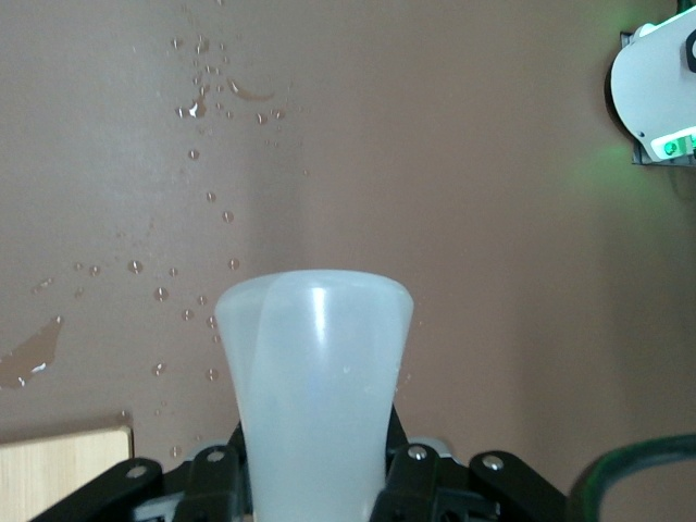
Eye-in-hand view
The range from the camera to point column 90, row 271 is 14 inches.
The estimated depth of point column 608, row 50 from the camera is 22 inches.
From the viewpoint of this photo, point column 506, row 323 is 19 inches away.
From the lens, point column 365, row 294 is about 5 inches away.
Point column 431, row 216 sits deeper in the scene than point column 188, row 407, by 4 inches.
